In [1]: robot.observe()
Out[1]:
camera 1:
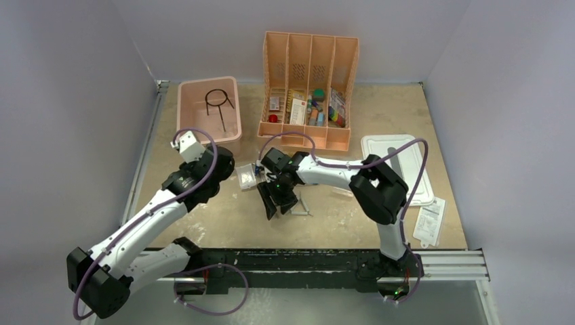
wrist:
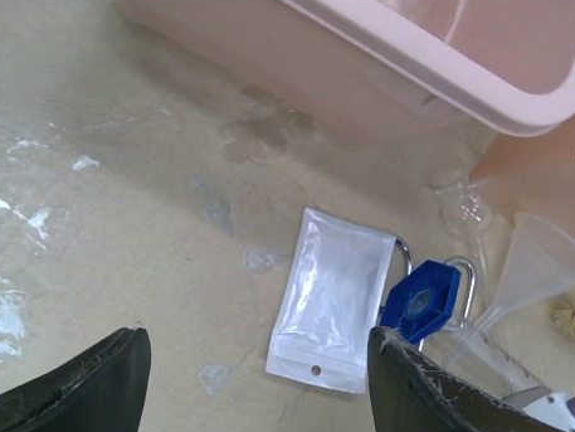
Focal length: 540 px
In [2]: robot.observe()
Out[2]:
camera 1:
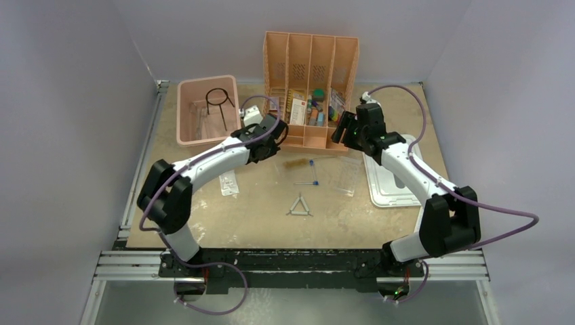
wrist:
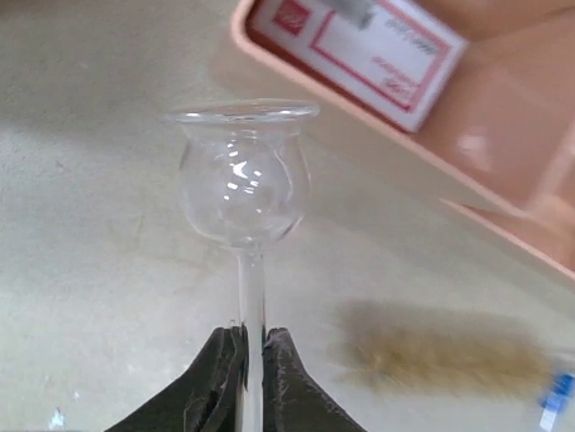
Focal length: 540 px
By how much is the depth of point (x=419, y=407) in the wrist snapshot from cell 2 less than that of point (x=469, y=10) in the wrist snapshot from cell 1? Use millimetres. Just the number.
76
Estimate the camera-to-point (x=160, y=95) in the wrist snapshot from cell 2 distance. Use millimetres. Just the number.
195
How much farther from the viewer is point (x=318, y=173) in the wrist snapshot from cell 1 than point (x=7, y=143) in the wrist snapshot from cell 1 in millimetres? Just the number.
50
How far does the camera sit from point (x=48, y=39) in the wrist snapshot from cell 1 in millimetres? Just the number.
286
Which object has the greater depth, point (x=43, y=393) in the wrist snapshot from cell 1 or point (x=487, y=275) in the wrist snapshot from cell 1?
point (x=487, y=275) in the wrist snapshot from cell 1
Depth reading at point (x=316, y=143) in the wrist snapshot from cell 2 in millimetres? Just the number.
207
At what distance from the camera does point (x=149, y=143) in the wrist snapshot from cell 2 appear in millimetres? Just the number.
196
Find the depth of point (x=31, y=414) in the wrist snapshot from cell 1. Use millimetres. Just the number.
82
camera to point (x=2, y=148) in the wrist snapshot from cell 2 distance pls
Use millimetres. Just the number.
187
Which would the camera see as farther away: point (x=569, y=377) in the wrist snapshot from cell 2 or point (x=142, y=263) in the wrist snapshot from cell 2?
point (x=569, y=377) in the wrist snapshot from cell 2
